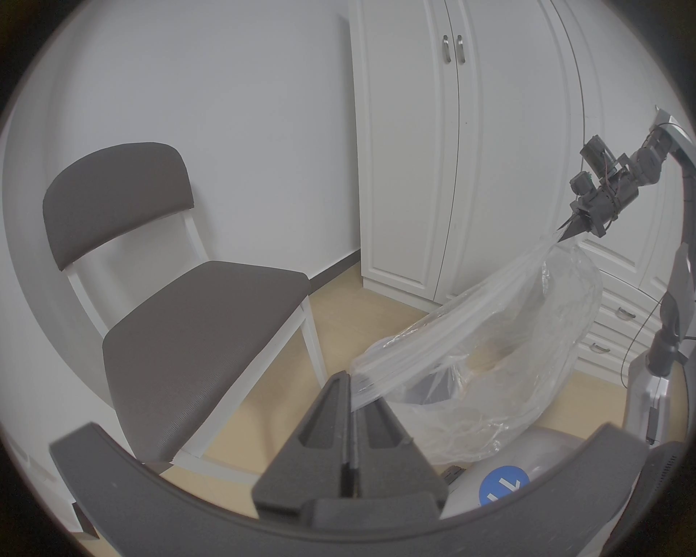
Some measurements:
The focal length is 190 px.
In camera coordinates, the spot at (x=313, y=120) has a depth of 0.681 m.
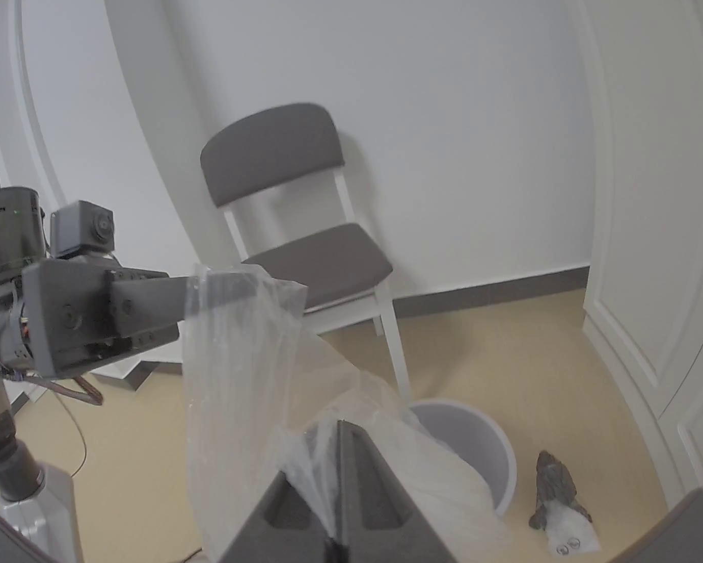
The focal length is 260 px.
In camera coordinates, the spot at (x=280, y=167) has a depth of 0.655 m.
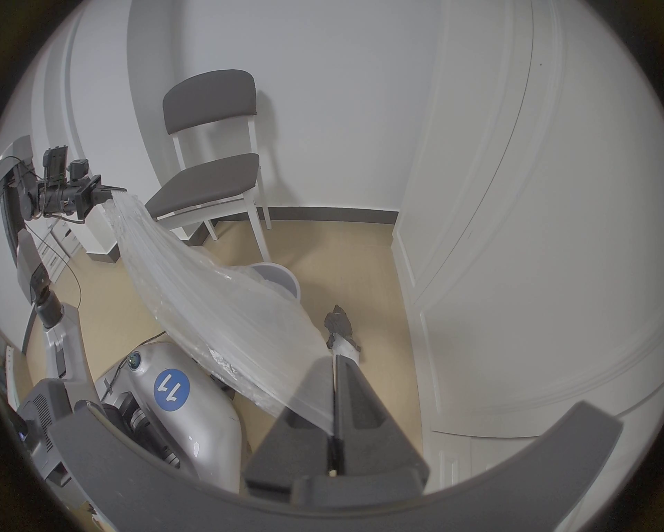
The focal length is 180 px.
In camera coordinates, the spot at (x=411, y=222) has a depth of 0.624 m.
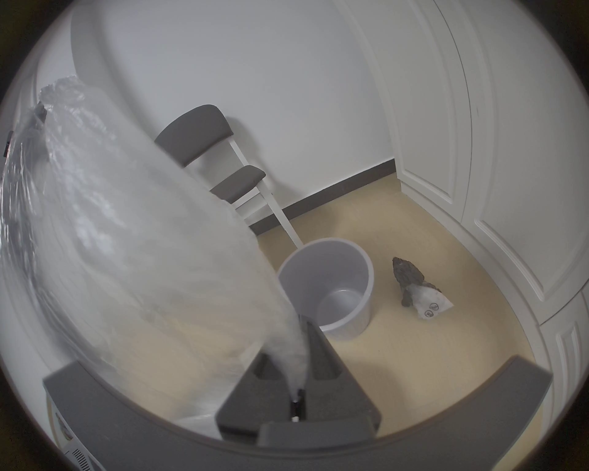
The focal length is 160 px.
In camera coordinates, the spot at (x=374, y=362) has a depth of 0.325 m.
